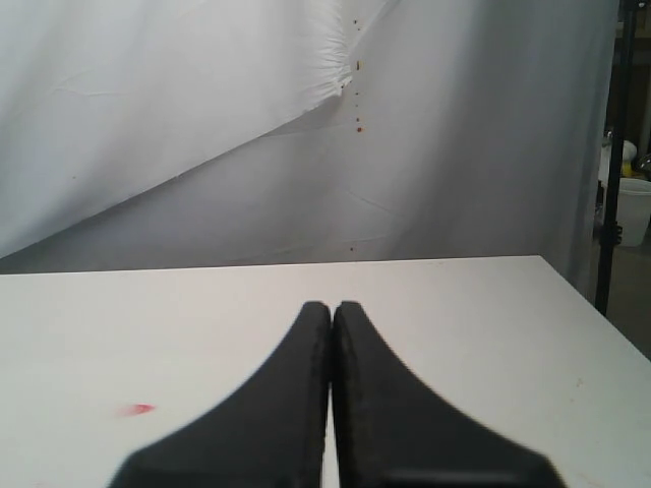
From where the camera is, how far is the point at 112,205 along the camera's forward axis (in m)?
0.918

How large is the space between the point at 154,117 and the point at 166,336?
17.90 inches

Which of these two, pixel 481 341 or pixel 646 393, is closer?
pixel 646 393

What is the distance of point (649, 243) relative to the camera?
1.743 m

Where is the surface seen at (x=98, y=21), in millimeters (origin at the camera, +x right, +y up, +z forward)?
(-361, 321, 807)

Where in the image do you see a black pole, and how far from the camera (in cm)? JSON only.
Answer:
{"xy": [614, 168], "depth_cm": 90.5}

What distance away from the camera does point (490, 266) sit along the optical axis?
695mm

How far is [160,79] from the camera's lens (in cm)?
84.4

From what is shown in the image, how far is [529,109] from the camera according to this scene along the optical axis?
0.909m

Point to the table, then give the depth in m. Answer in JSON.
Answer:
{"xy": [488, 325], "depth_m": 0.554}

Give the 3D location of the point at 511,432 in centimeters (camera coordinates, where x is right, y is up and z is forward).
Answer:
(15.0, -16.8, 40.7)

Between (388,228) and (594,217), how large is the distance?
40.6 cm

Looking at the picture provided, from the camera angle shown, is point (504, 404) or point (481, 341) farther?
point (481, 341)

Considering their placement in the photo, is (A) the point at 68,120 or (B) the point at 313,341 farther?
(A) the point at 68,120

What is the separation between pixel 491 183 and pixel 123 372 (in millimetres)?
726

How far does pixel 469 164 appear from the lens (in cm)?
93.9

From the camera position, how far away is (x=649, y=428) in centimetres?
40.6

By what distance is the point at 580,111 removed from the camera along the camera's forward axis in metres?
0.910

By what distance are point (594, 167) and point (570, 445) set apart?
0.695 meters
